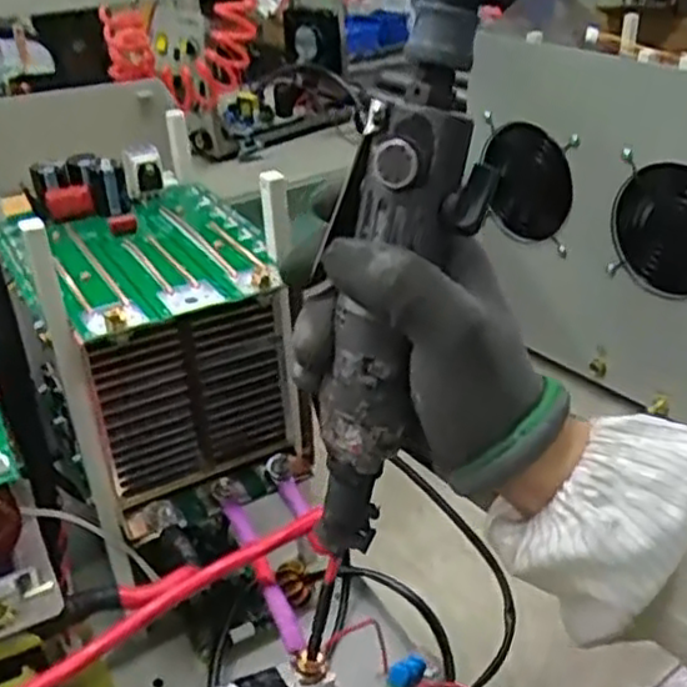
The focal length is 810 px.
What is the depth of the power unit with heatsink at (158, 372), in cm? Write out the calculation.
Endpoints: (138, 203), (210, 479)
Physical size ≈ 18.2 cm
Apparent size = √((210 − 138)² + (479 − 203)²) = 285 px
Distance = focal length × physical size ÷ apparent size = 810 × 18.2 ÷ 285 = 51.7 cm
